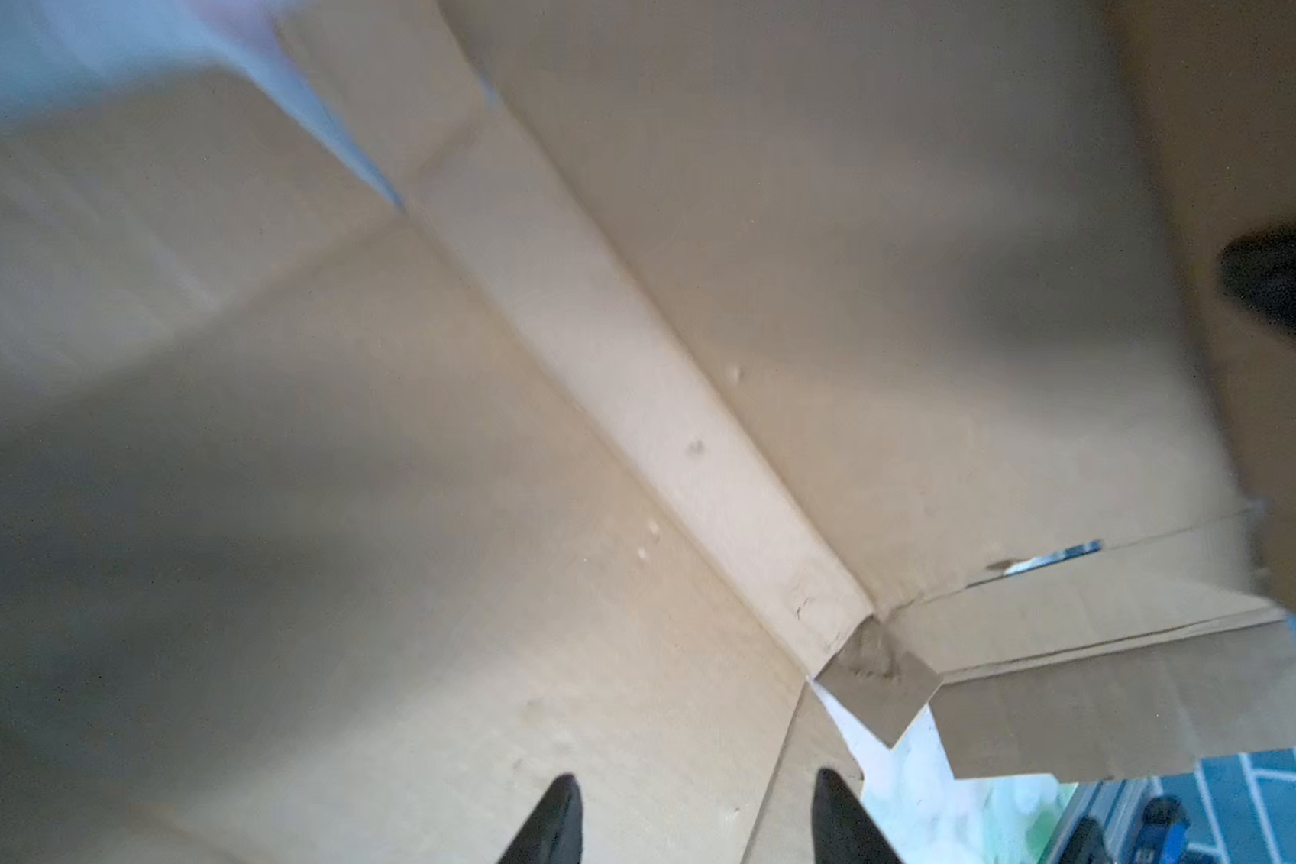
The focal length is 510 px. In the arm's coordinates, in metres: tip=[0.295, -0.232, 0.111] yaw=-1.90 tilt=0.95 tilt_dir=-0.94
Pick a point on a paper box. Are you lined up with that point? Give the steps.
Paper box: pixel (534, 472)
Going straight down, the gripper lands at: (485, 727)
Offset right in the image: about 0.011 m
Offset up in the image: about 0.088 m
Image right, in the arm's axes = (cos(yaw), sin(yaw)) = (cos(-1.90), sin(-1.90)) = (-0.323, -0.946)
Image up, in the arm's axes = (-sin(yaw), cos(yaw)) = (0.946, -0.323)
Move = offset right * image right + offset up * image up = 0.011 * (-0.323, -0.946) + 0.088 * (0.946, -0.323) = (0.080, -0.039) m
Target = tip + move = (0.295, -0.232) + (0.080, -0.039) = (0.375, -0.271) m
Distance to move = sqrt(0.080^2 + (-0.039)^2) = 0.089 m
Lined up (within 0.02 m)? 0.089 >= 0.02, so no
